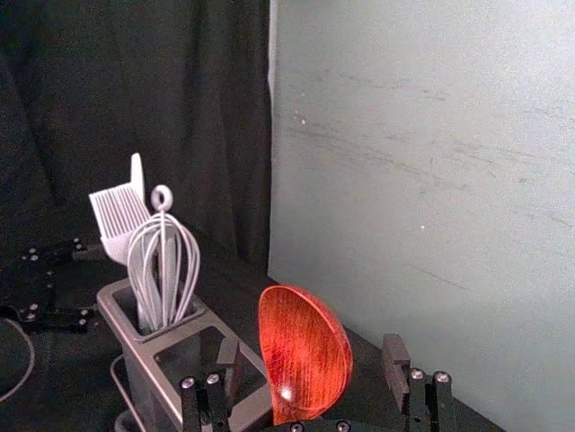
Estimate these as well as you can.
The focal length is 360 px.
(1) What's the camera depth reading for pixel (338, 272)?
Solution: 87.5 centimetres.
(2) Next, the distance between pixel (173, 329) and pixel (254, 275).
Solution: 35.6 centimetres.
(3) From where this photo was taken, how far away is pixel (254, 275)?
Solution: 59.7 centimetres.
(4) What's the distance from my viewpoint to pixel (417, 130)?
Solution: 63.5 centimetres.
(5) Under 20 centimetres from the camera, pixel (103, 391)? Return a boolean.
Solution: False
(6) Check which of pixel (435, 232) and pixel (173, 329) is farther from the camera.
Solution: Pixel (435, 232).
